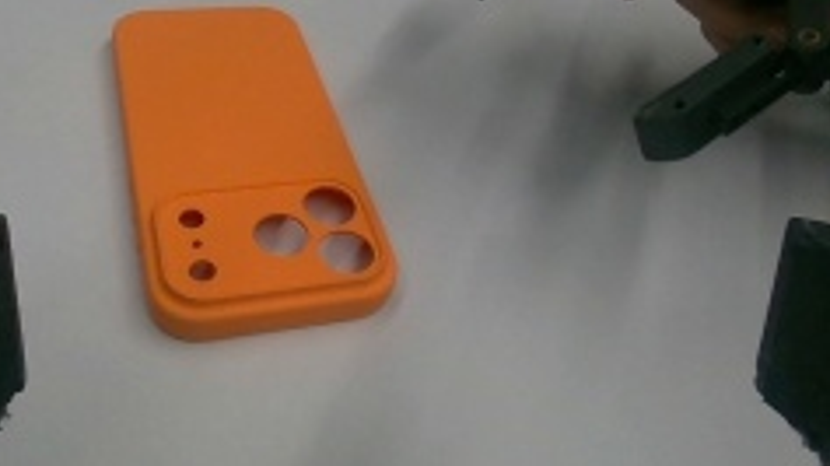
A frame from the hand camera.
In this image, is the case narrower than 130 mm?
yes

